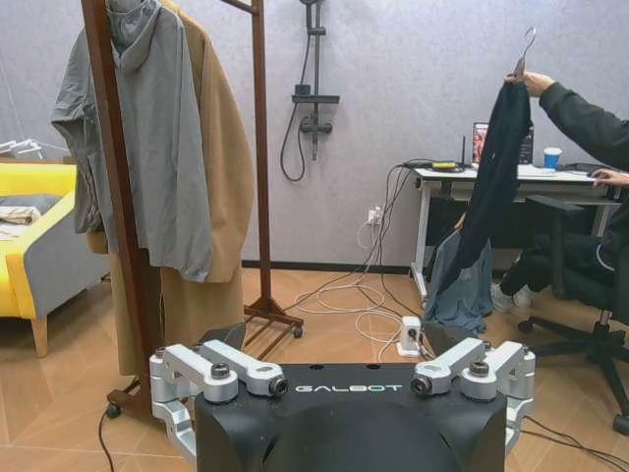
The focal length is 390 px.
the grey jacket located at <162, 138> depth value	1.0 meters
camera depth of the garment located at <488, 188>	1.3 meters
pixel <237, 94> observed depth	2.3 meters
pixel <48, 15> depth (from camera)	2.2 meters
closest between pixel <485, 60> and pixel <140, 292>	Pixel <140, 292>
